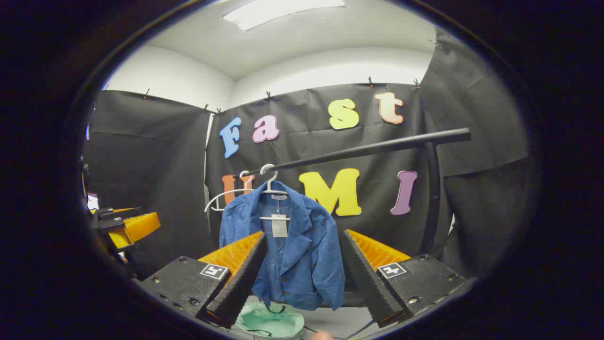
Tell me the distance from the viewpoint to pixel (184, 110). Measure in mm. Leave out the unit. 785
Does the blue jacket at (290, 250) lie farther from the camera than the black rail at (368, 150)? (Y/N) Y
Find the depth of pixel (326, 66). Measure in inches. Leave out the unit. 50.8
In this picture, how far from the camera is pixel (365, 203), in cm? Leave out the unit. 79.6
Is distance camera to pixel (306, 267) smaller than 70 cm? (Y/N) Y
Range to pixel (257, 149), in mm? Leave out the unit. 1002
